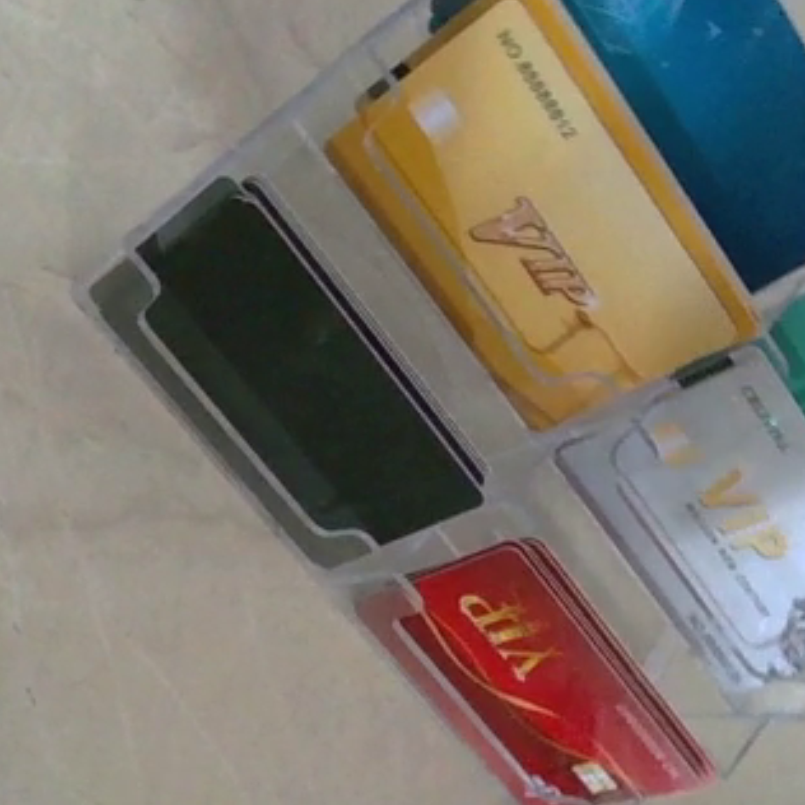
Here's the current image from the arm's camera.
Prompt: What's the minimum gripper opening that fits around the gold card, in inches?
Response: 2.3 in

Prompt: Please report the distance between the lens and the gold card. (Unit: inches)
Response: 8.2 in

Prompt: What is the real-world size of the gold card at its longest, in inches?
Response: 3.4 in

